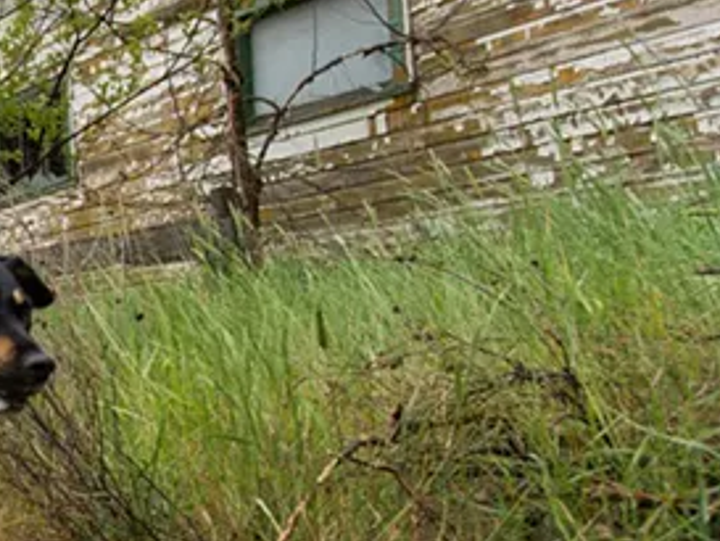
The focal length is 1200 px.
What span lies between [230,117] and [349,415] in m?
4.51

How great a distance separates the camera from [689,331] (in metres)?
2.76

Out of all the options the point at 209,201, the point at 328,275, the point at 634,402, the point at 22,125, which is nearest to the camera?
the point at 634,402

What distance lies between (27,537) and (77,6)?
3.64 meters

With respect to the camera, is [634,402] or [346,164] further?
[346,164]

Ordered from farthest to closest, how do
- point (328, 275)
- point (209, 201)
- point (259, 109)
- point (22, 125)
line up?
point (259, 109) > point (209, 201) > point (22, 125) > point (328, 275)

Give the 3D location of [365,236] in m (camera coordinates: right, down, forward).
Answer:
(0.02, -0.15, 5.28)

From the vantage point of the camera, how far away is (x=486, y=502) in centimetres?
286

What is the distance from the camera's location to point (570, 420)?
2722 mm

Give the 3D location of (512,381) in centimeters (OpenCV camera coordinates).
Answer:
(33, 24, 270)

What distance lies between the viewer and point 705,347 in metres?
2.67

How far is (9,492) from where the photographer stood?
3695mm

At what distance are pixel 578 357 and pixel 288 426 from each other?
76cm

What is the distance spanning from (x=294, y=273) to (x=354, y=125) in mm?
3862

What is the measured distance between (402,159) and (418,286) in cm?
434

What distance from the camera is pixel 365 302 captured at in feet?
12.7

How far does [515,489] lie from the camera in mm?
2710

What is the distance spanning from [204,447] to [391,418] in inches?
24.7

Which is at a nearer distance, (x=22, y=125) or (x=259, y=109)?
(x=22, y=125)

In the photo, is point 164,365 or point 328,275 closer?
point 164,365

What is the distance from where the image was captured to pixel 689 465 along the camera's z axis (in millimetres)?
2474

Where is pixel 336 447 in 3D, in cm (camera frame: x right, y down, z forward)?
(-6, 44, 302)

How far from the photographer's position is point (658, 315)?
2.83 m
